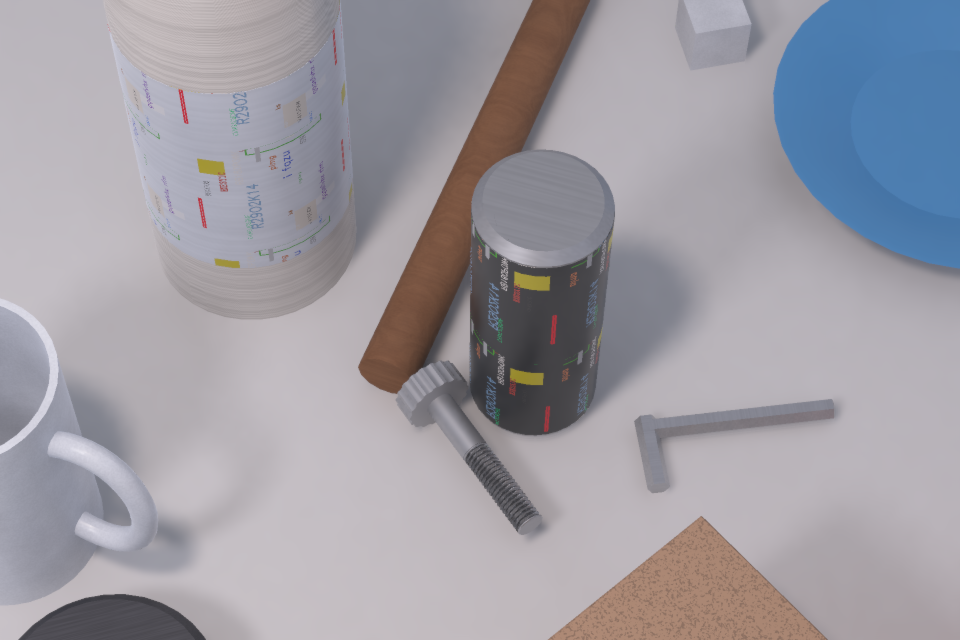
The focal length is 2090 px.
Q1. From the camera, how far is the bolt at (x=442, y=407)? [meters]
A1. 0.853

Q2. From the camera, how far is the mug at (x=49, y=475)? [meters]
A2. 0.767

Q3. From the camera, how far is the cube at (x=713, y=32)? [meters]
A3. 0.953

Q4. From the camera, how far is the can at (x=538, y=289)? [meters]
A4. 0.771

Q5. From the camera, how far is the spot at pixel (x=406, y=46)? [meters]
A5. 0.980

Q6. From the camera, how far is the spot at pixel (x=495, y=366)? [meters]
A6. 0.828

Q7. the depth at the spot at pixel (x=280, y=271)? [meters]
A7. 0.871

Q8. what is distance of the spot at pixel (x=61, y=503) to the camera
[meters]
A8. 0.788

